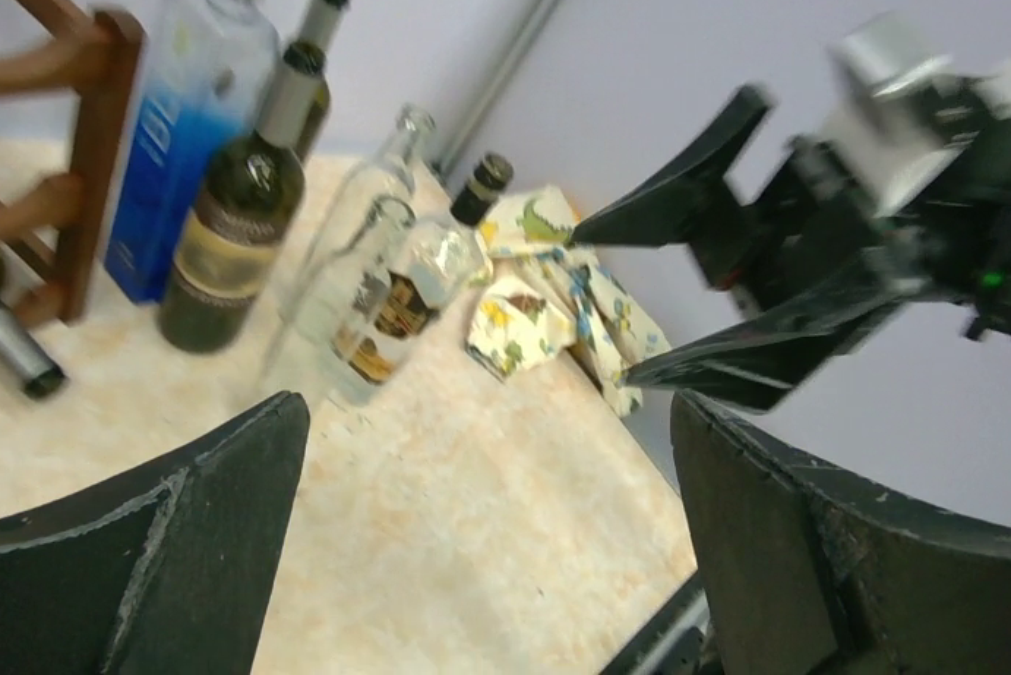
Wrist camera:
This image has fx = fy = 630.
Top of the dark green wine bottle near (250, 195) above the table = 28.5 cm
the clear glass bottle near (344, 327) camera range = 54.6 cm
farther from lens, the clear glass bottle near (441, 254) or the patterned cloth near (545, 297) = the patterned cloth
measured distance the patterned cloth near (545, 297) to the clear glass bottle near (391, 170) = 36.9 cm
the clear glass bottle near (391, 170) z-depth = 53.3 cm
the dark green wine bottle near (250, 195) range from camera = 45.4 cm
